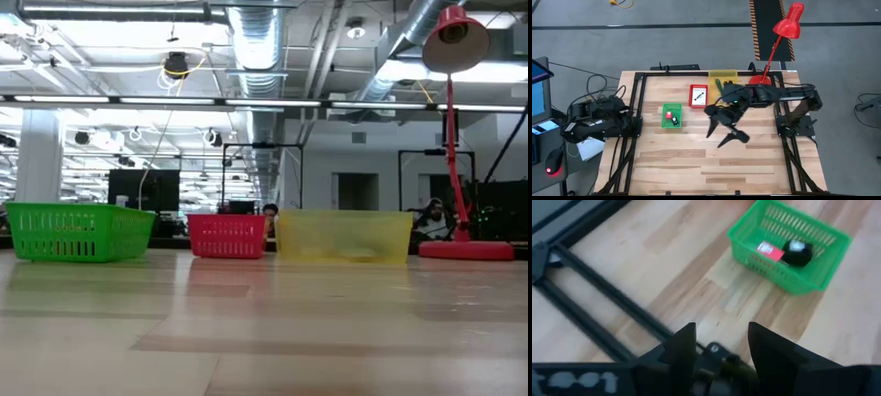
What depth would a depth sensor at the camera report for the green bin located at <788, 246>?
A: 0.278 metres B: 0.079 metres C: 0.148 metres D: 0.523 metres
A: 0.278 metres
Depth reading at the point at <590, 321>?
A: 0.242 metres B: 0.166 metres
A: 0.242 metres
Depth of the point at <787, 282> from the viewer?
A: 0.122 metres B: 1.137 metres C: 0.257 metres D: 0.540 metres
C: 0.257 metres
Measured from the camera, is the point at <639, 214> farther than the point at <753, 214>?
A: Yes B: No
A: Yes
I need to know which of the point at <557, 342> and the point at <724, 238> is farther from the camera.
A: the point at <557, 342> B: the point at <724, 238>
B: the point at <724, 238>
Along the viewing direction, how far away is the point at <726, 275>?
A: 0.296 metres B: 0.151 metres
A: 0.296 metres
